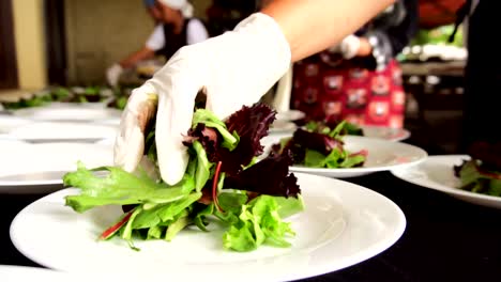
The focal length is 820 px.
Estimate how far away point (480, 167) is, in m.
0.774
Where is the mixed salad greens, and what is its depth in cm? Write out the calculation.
Position in the image: (202, 187)
Opposite edges: (67, 200), (294, 176)
Apparent span = √((294 - 67)² + (200 - 176)²) = 228 px
True span ≈ 17.4 cm
Distance from the camera = focal length · true span / apparent span = 820 · 17.4 / 228 = 62.6 cm
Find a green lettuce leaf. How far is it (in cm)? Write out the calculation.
Position in the image: (120, 188)
Opposite edges: (64, 184), (193, 189)
Apparent span = √((193 - 64)² + (189 - 184)²) = 129 px
True span ≈ 9.6 cm
Distance from the camera = focal length · true span / apparent span = 820 · 9.6 / 129 = 61.0 cm
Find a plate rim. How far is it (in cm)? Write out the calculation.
Position in the image: (283, 276)
Opposite edges: (10, 237), (405, 228)
Apparent span = √((405 - 10)² + (237 - 228)²) = 395 px
True span ≈ 26.7 cm
Distance from the camera = focal length · true span / apparent span = 820 · 26.7 / 395 = 55.4 cm
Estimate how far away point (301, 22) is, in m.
0.799
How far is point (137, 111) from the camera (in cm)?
65.2
